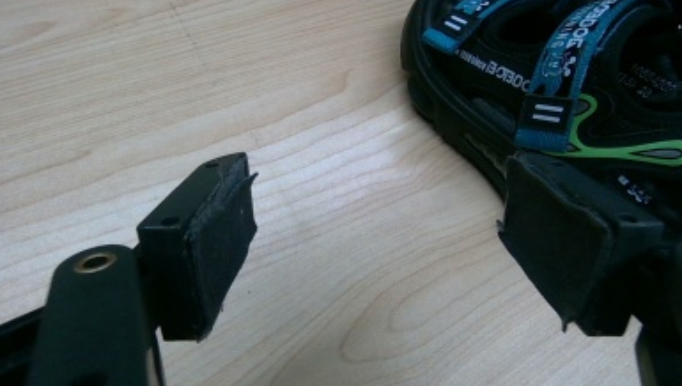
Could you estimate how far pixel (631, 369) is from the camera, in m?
Roughly 0.147 m.
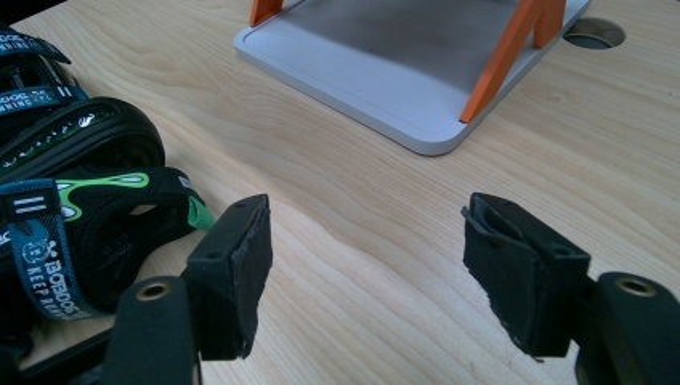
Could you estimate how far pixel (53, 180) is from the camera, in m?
Roughly 0.161 m.
